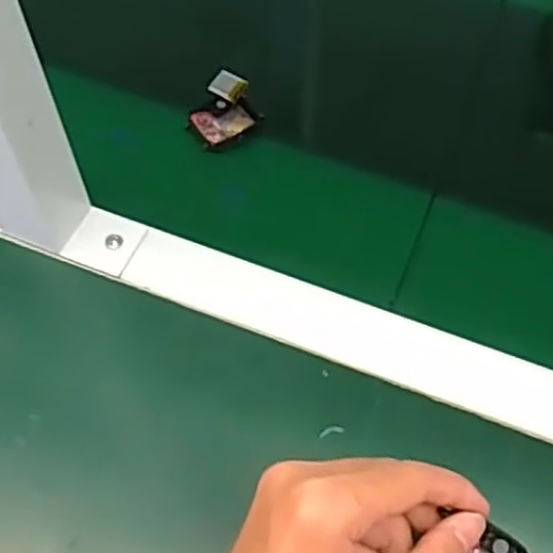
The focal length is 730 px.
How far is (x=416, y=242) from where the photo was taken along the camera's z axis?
0.458 meters

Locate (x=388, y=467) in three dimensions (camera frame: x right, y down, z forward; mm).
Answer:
(46, 78, 302)

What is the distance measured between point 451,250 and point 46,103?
0.838ft

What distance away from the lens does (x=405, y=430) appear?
1.296ft

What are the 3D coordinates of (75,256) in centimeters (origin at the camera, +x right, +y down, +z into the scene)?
(-11.9, -1.2, 44.2)

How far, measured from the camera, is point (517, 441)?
15.46 inches

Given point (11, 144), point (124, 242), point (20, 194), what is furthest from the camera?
point (124, 242)

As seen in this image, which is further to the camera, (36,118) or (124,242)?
(124,242)

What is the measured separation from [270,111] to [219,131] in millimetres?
460

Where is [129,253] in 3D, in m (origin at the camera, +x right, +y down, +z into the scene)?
(-0.088, -0.014, 0.447)

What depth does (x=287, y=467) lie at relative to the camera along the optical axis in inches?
11.82

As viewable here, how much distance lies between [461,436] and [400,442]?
0.033 m

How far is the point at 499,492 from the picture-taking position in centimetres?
38.2

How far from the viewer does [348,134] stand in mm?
944

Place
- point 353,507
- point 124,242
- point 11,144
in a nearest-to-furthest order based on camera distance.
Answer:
point 353,507 → point 11,144 → point 124,242

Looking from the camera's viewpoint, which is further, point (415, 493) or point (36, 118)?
point (36, 118)

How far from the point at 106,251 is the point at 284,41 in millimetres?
507

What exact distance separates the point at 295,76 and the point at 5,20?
1.994 ft

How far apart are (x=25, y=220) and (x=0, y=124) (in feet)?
0.276

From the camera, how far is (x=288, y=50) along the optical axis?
2.857 feet

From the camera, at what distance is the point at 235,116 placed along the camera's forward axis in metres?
0.501

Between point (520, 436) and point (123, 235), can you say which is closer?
point (520, 436)

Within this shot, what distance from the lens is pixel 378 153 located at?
3.134ft
